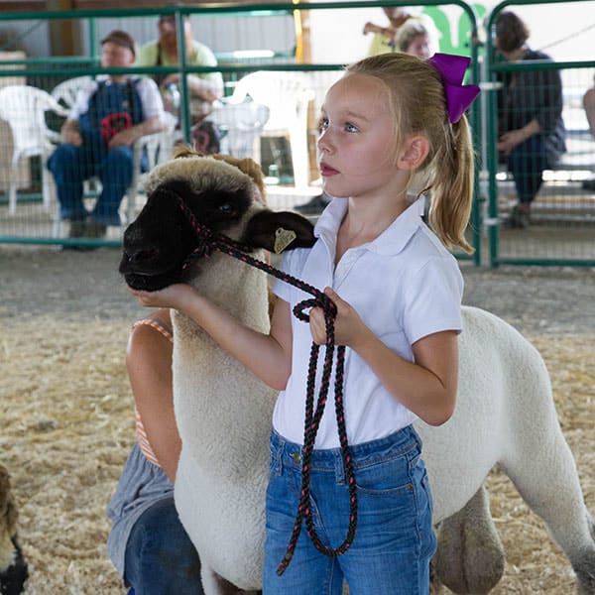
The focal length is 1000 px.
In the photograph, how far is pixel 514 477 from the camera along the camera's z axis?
2361 mm

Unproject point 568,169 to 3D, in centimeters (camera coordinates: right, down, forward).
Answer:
(204, -97, 751)

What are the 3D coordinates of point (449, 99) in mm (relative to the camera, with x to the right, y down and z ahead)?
(256, -333, 1681)

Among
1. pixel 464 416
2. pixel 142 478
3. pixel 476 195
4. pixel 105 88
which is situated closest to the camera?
pixel 464 416

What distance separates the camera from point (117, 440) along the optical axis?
13.3ft

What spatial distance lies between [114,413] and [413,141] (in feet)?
9.92

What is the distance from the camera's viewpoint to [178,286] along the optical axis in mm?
1722

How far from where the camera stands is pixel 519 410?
2.29 m

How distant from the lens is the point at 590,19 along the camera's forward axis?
1093 cm

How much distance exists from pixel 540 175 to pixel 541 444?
5323mm

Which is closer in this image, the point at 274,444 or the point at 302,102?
the point at 274,444

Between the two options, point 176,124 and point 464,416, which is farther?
point 176,124

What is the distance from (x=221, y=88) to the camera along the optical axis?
746 centimetres

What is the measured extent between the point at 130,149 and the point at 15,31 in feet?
24.3

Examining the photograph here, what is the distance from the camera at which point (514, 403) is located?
228cm

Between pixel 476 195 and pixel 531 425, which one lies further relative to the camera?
pixel 476 195

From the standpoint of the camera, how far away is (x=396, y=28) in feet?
27.8

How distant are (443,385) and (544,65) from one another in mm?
5491

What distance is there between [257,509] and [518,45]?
6.62m

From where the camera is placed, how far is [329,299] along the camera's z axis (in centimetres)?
149

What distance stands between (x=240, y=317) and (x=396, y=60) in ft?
1.86

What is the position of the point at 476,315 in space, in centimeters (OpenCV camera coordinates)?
(41, 4, 230)

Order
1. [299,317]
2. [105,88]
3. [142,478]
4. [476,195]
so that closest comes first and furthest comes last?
1. [299,317]
2. [142,478]
3. [476,195]
4. [105,88]
